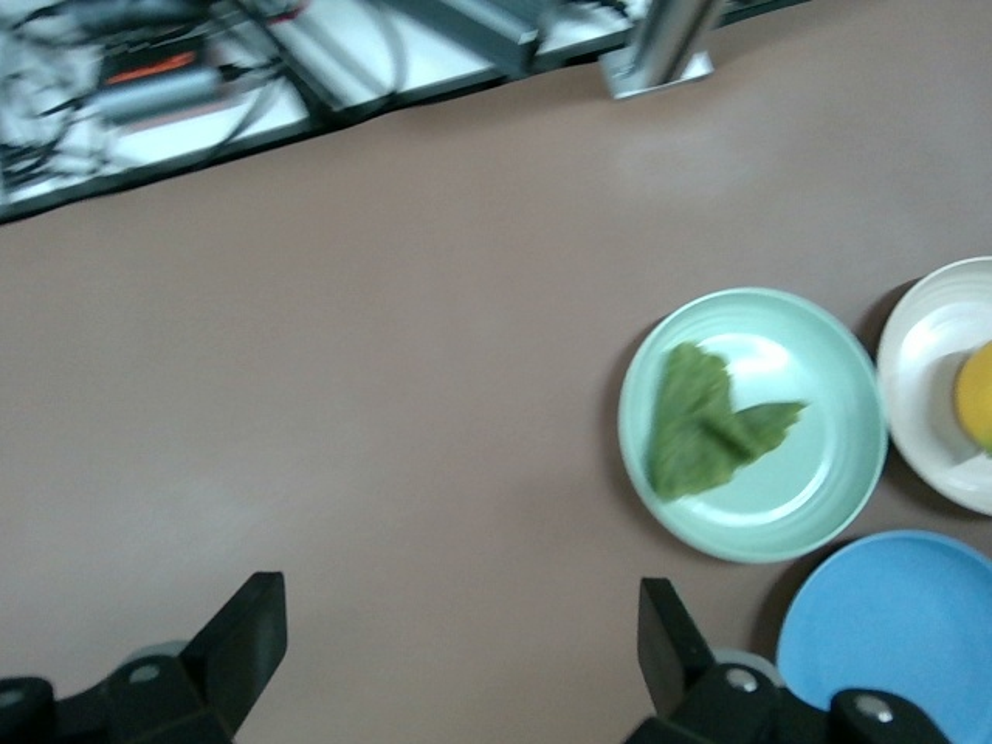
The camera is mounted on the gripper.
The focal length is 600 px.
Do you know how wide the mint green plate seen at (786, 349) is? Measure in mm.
Looks like 197mm.
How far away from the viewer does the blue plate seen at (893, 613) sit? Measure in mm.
438mm from the camera.
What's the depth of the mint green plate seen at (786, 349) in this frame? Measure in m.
0.459m or so.
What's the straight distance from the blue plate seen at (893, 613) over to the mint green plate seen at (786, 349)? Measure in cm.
Just about 20.8cm.
